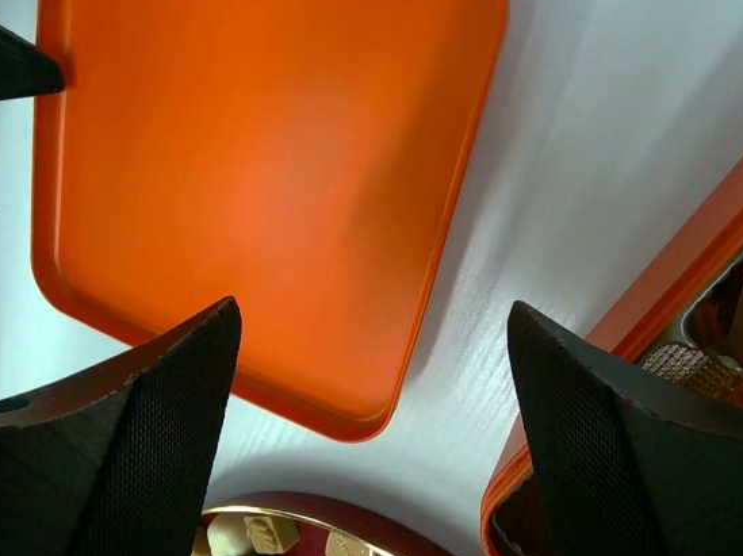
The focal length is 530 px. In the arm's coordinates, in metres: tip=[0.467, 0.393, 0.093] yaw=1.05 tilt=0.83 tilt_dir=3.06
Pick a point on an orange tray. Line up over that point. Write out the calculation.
Orange tray: pixel (255, 138)
Spot straight below the gripper: (448, 269)
Gap right in the image ≈ -0.074 m
Gap up in the image ≈ 0.051 m
Image right, in the arm's axes = (cos(yaw), sin(yaw)) = (cos(1.05), sin(1.05)) = (0.498, 0.867)
Image up, in the arm's axes = (-sin(yaw), cos(yaw)) = (-0.867, 0.498)
Move = gap right * image right + gap up * image up = -0.074 * (0.498, 0.867) + 0.051 * (-0.867, 0.498) = (-0.081, -0.039) m
Goal = tip + move = (0.467, 0.393) + (-0.081, -0.039) = (0.386, 0.354) m
Distance to move = sqrt((-0.081)^2 + (-0.039)^2) = 0.090 m
Already lined up (within 0.02 m)? 0.090 >= 0.02, so no
